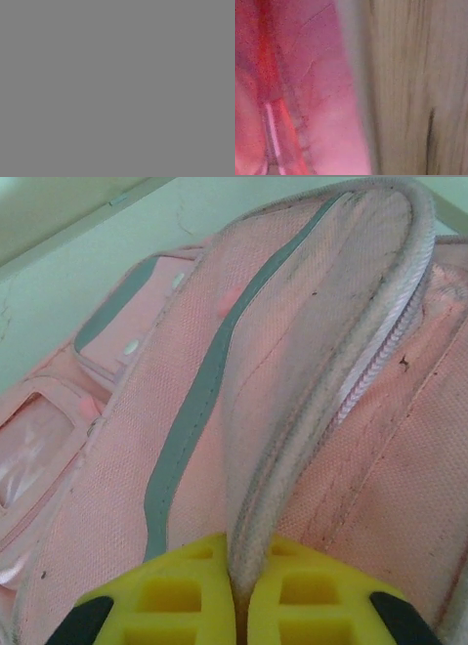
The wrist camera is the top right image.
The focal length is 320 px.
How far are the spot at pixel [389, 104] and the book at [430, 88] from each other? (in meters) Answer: 0.009 meters
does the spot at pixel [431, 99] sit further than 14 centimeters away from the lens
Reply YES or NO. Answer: NO
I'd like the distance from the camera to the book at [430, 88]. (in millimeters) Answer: 62 millimeters
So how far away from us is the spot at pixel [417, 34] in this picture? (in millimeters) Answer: 61 millimeters
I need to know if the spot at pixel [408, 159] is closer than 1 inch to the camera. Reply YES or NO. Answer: NO
